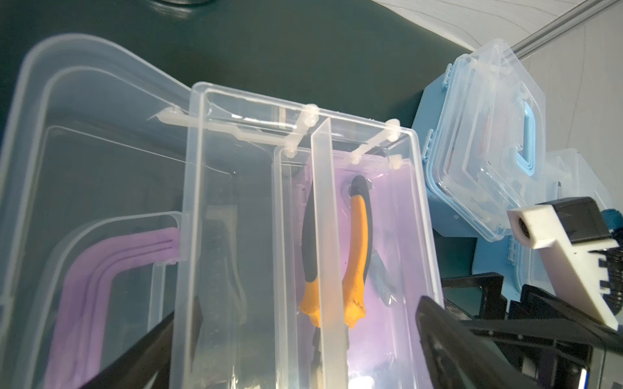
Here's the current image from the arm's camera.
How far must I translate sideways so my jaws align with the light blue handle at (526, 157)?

right: 11.1 in

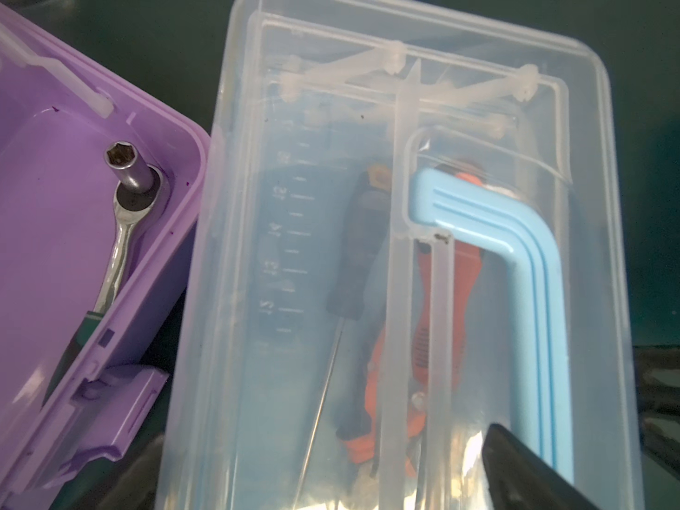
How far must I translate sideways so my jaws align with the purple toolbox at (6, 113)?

left: 7.9 in

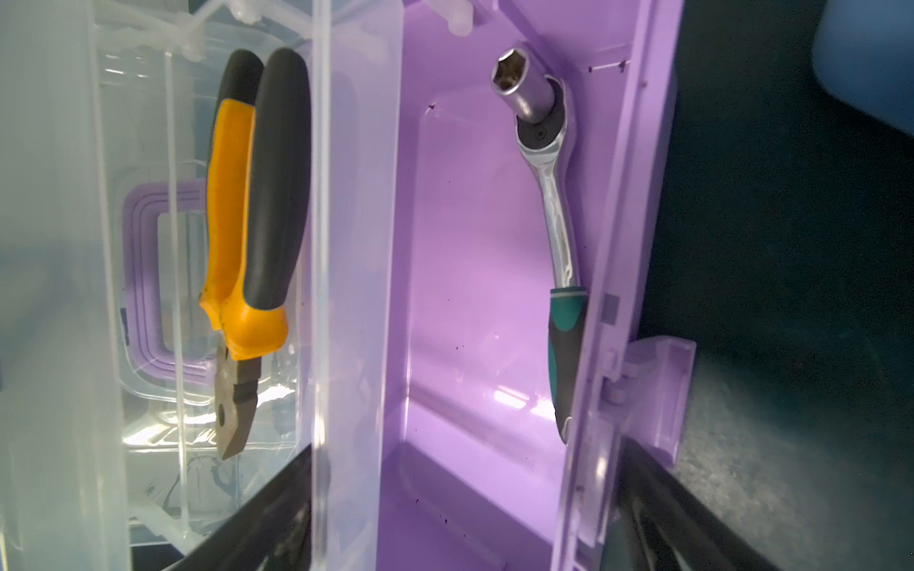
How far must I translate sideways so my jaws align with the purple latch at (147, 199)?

left: 6.3 in

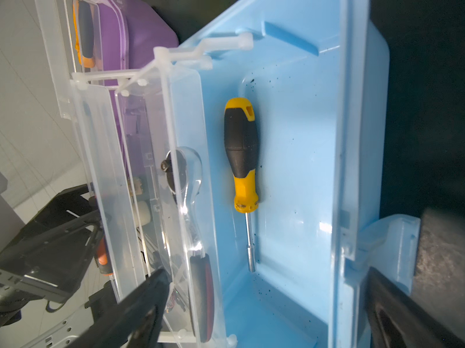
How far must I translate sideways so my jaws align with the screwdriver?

left: 0.6 in

